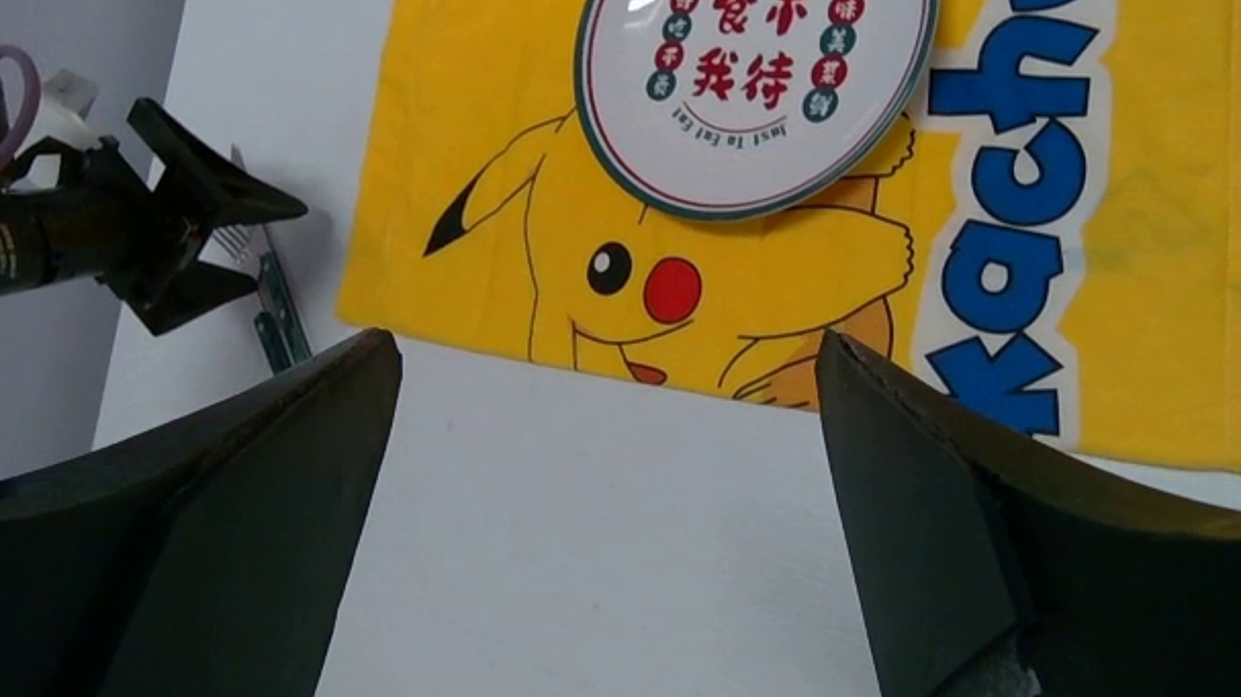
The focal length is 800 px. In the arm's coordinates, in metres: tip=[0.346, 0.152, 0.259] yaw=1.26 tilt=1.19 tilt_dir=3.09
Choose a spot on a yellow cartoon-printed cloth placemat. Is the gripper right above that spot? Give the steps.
Yellow cartoon-printed cloth placemat: at (1060, 242)
Going straight down, the gripper lands at: (928, 403)
Offset right in the picture ≈ 0.058 m
Offset up in the picture ≈ 0.064 m
Picture right, in the arm's axes = (cos(yaw), sin(yaw)) = (cos(1.26), sin(1.26)) = (0.306, 0.952)
Picture up, in the arm's axes = (-sin(yaw), cos(yaw)) = (-0.952, 0.306)
Move = offset right * picture right + offset up * picture up = 0.058 * (0.306, 0.952) + 0.064 * (-0.952, 0.306) = (-0.043, 0.075) m
Target = tip + move = (0.346, 0.152) + (-0.043, 0.075) = (0.303, 0.227) m
Length of the move = sqrt((-0.043)^2 + 0.075^2) = 0.086 m
Lined up (within 0.02 m)? 0.086 >= 0.02, so no
